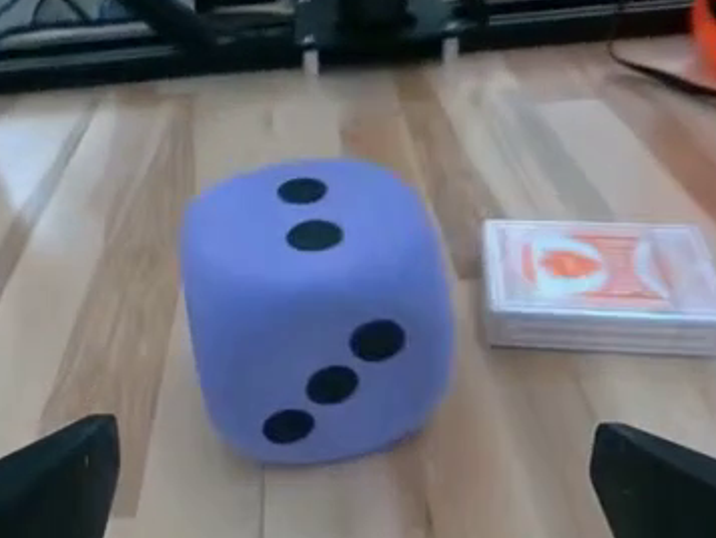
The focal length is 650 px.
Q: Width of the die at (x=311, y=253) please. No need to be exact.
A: 8 cm
